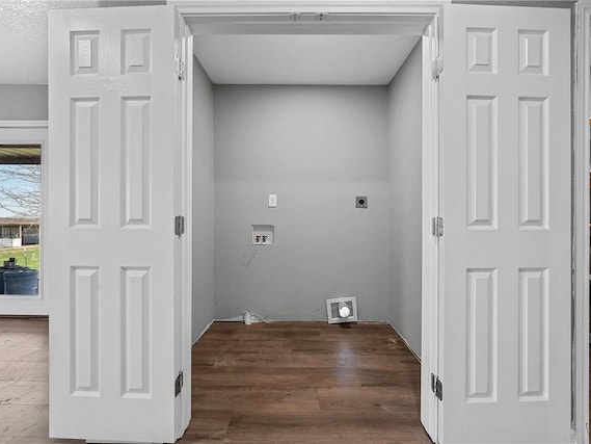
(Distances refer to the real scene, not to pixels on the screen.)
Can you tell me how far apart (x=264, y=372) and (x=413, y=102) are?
2503 millimetres

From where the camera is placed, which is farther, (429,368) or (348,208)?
(348,208)

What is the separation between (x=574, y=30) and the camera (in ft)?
5.84

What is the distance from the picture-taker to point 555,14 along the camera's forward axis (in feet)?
5.68

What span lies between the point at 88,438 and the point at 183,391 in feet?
1.50

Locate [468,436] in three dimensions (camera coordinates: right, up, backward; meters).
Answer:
(0.80, -0.99, -1.75)

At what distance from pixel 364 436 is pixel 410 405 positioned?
471 millimetres

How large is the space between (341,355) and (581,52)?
97.8 inches

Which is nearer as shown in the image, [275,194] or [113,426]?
[113,426]

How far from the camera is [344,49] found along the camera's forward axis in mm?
3266

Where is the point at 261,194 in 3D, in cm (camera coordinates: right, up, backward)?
(-37, 29, -409)

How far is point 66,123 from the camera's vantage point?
176 centimetres

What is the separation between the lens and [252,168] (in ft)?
13.4

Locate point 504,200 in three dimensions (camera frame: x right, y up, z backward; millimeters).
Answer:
(961, 100, -1742)

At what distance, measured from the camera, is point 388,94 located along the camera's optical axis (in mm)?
4033

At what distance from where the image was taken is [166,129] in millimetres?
1750

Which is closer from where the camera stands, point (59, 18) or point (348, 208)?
point (59, 18)

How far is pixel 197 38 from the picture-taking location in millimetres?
3083

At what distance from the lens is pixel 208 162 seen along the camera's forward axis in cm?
386

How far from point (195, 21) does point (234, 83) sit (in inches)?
89.6

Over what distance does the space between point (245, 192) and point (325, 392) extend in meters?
2.31
